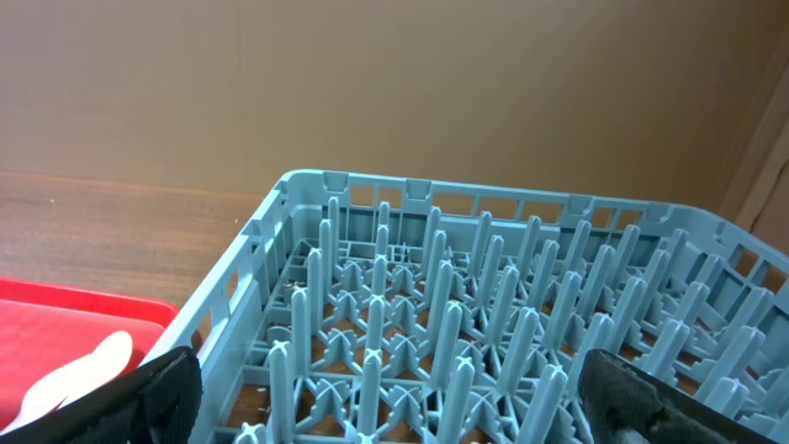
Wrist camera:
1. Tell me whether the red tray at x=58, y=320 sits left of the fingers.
yep
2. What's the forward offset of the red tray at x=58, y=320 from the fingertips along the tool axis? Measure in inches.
8.0 inches
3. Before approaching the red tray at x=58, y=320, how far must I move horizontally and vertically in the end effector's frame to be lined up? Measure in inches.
left: 11.4 inches and down: 5.9 inches
